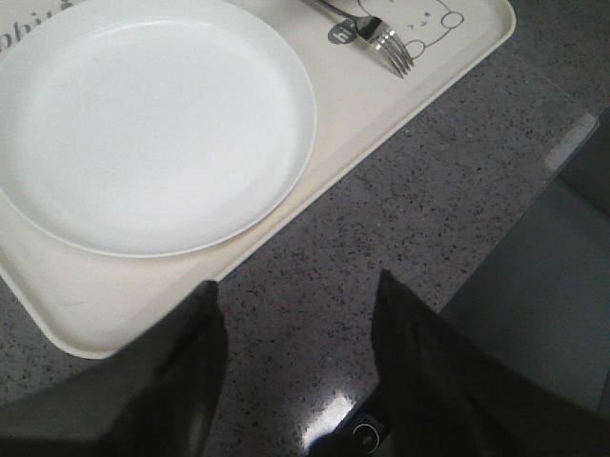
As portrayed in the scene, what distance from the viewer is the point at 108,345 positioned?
0.755 ft

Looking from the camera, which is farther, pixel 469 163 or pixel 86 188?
pixel 469 163

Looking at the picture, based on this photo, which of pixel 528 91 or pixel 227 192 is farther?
pixel 528 91

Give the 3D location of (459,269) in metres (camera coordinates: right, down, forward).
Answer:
(0.089, 0.036, 0.272)

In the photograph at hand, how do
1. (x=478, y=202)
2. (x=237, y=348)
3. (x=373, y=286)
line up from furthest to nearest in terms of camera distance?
(x=478, y=202) > (x=373, y=286) > (x=237, y=348)

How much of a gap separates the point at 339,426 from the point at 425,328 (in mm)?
161

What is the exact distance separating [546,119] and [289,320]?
0.744ft

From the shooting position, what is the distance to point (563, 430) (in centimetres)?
6.2

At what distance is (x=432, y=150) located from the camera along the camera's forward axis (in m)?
0.30

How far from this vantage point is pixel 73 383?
0.07 m

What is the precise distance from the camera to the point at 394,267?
268 mm

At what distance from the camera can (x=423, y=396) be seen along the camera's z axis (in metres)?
0.09

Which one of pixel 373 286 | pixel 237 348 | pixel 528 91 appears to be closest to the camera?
pixel 237 348

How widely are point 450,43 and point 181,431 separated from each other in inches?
13.00

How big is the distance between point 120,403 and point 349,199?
0.738 feet

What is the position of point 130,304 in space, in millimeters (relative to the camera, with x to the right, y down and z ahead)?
(-90, 50, 241)

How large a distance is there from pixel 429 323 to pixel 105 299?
19.5 cm

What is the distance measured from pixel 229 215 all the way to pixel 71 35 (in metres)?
0.16

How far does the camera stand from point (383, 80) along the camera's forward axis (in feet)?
1.06

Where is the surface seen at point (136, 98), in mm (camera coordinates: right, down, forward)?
(-105, -68, 293)

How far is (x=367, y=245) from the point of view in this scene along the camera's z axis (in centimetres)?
27.2

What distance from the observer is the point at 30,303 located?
0.23 meters
